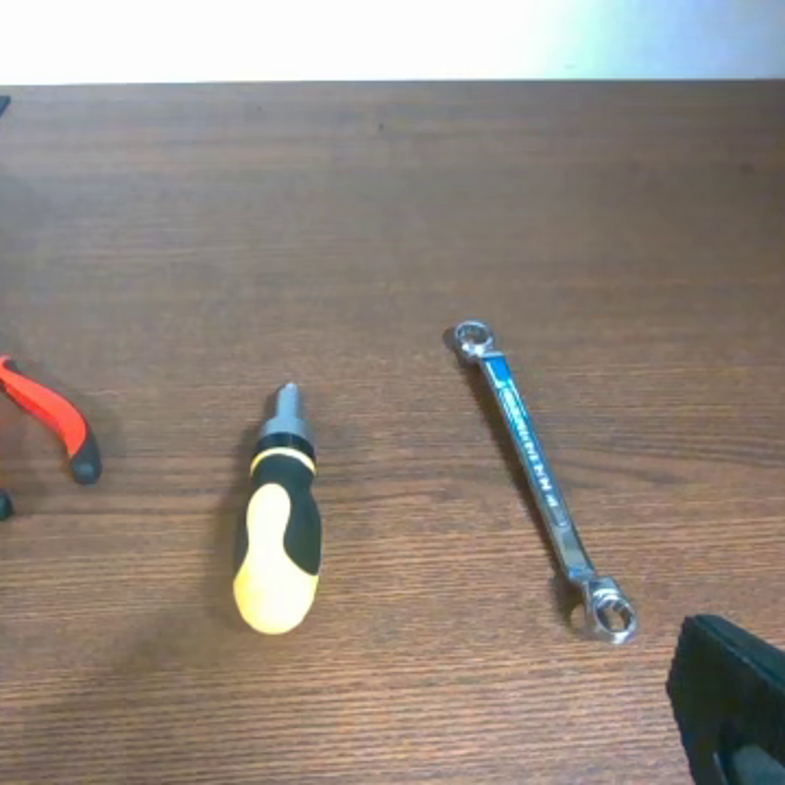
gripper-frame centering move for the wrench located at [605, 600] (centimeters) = right: 9.5, down: 9.7
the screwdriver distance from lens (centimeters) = 23.5
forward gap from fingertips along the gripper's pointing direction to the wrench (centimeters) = 12.2
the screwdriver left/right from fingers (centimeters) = left: 1.7
